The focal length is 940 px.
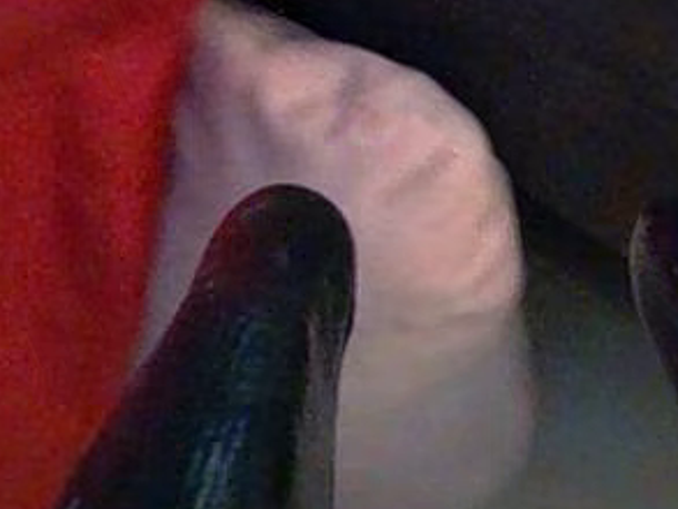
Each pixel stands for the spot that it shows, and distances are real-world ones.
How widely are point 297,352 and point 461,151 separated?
17.5cm

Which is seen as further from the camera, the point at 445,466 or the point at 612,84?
the point at 445,466

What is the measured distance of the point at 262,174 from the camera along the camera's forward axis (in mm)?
232

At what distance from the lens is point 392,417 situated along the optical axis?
0.895 ft

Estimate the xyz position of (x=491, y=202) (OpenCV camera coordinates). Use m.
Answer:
(0.041, -0.014, 0.244)

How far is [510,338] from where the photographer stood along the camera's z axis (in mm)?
259

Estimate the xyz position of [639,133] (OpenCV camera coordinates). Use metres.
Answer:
(0.081, -0.033, 0.243)

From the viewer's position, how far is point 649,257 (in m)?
0.10

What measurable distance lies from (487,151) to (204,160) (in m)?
0.07

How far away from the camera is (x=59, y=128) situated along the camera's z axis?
0.20 m

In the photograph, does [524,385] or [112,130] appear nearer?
[112,130]

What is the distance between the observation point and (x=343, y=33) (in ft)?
0.91

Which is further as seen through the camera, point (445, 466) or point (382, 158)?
point (445, 466)

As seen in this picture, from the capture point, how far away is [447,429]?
11.02 inches

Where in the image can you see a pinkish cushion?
(364, 267)

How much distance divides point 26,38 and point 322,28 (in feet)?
0.39

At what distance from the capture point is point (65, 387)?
0.26 m

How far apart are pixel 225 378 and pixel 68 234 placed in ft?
0.54
